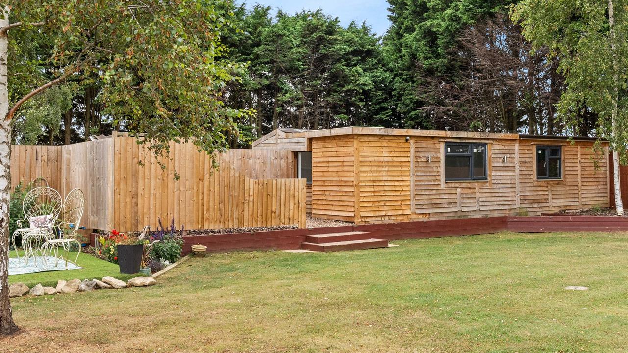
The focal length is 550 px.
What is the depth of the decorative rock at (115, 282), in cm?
681.6
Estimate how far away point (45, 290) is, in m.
6.29
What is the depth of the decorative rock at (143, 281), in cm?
695.3
